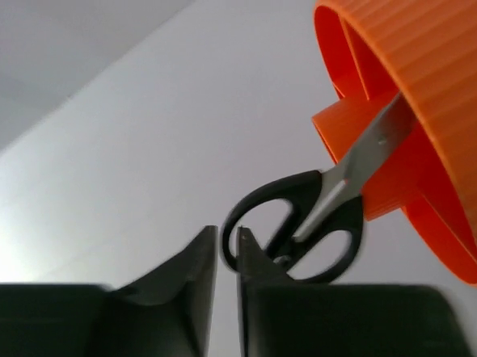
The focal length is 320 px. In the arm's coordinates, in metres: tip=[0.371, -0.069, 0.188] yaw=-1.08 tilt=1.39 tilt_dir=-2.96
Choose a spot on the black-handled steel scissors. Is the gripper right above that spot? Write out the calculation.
Black-handled steel scissors: pixel (331, 192)
Where the gripper would land: (341, 177)
Offset right in the image ≈ 0.007 m (measured parallel to the ground, though from here the point appears left of the landing spot)
Offset up in the image ≈ -0.004 m
Image right, in the arm's axes = (cos(yaw), sin(yaw)) = (cos(-1.08), sin(-1.08)) = (0.471, -0.882)
Image up, in the arm's axes = (-sin(yaw), cos(yaw)) = (0.882, 0.471)
Move = offset right * image right + offset up * image up = 0.007 * (0.471, -0.882) + (-0.004) * (0.882, 0.471) = (0.000, -0.008) m
Target = tip + move = (0.371, -0.069) + (0.000, -0.008) = (0.371, -0.077) m
Length of the move = sqrt(0.000^2 + (-0.008)^2) = 0.008 m
Lined up (within 0.02 m)? 0.008 < 0.02, so yes
